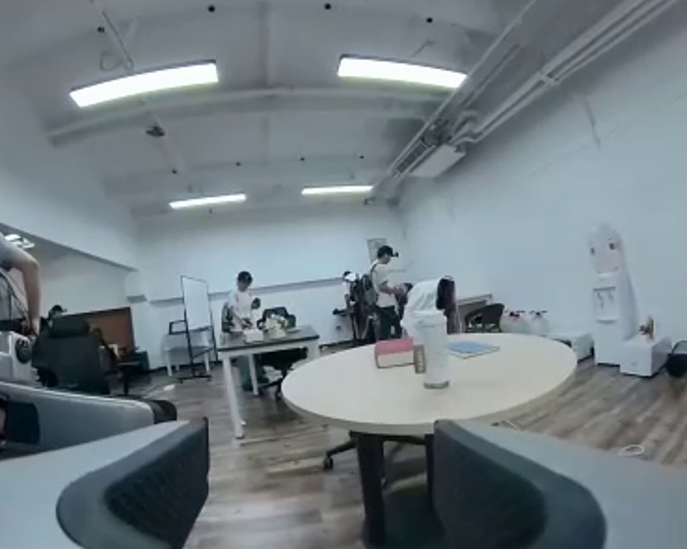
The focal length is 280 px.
The cup @ (x=429, y=348) lies at roughly 2.3 feet from the camera.
Looking through the camera, the point at (x=121, y=300) is about 15.5 feet away.
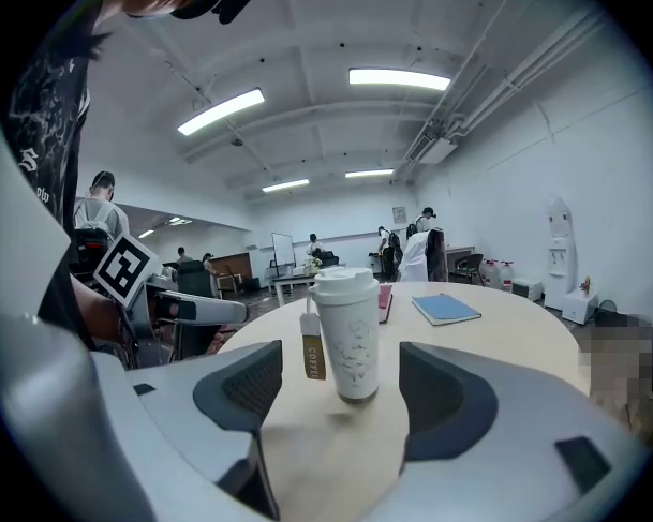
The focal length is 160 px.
The cup @ (x=345, y=331) lies at roughly 0.6 feet from the camera.
Looking through the camera, the point at (x=473, y=219) is about 8.3 feet away.
